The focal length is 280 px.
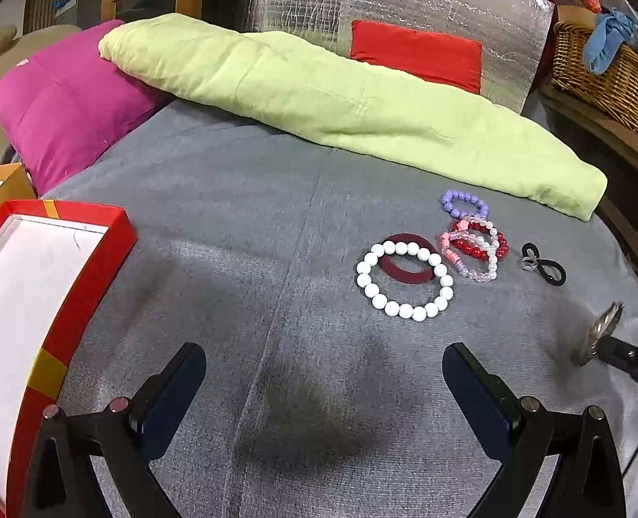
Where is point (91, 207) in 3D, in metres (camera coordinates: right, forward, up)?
(-0.181, 0.164, 0.042)

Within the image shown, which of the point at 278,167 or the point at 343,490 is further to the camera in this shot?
the point at 278,167

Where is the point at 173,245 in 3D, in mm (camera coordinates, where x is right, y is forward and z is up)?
(-110, 191, 11)

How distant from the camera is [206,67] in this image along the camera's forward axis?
10.82 inches

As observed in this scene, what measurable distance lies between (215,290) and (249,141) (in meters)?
0.225

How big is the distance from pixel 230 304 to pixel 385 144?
0.903 ft

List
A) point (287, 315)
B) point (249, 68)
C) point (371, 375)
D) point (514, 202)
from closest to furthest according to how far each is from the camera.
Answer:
point (371, 375), point (287, 315), point (249, 68), point (514, 202)

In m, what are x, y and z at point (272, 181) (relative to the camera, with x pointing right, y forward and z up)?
(-0.045, 0.263, 0.076)

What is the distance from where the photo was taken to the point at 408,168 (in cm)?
32.6

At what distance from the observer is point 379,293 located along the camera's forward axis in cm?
18.4

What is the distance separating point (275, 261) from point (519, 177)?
363mm

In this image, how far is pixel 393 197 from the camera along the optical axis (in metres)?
0.267

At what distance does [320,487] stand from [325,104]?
354 mm

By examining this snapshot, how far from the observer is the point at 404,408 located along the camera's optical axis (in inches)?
5.08

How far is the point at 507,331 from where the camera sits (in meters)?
0.167

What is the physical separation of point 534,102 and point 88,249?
3.965 ft

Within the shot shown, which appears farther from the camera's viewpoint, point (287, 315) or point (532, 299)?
point (532, 299)

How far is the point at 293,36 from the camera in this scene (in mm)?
502

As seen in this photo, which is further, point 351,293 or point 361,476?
point 351,293

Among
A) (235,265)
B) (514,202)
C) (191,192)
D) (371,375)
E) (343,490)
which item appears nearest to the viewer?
(343,490)

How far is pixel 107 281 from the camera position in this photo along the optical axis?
0.499 ft

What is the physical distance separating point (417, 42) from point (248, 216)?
2.552 ft

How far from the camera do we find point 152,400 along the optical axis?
6.3 cm
